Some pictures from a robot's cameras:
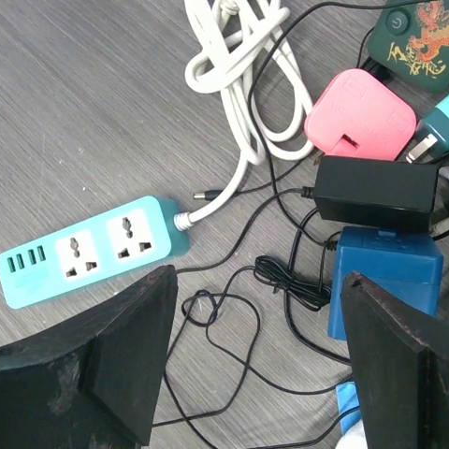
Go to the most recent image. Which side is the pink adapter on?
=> Right.
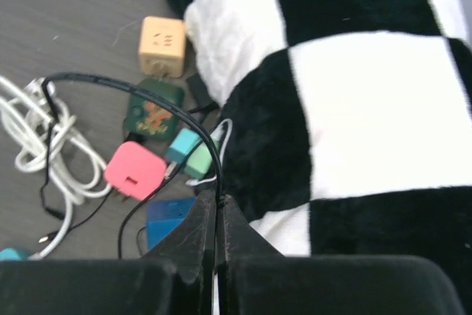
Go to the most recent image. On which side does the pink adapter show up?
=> Left.
